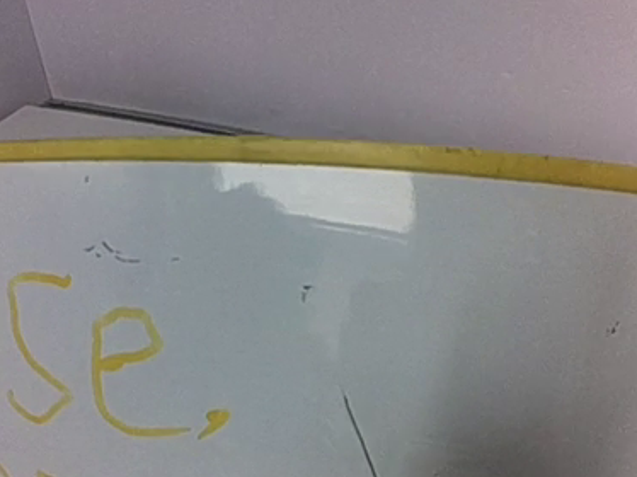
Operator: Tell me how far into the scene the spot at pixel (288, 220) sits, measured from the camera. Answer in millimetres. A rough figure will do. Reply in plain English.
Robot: About 127 millimetres from the camera.
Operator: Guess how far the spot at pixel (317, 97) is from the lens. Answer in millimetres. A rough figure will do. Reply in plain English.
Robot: About 553 millimetres.
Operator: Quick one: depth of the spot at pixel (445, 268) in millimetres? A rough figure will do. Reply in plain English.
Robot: Somewhere near 121 millimetres.
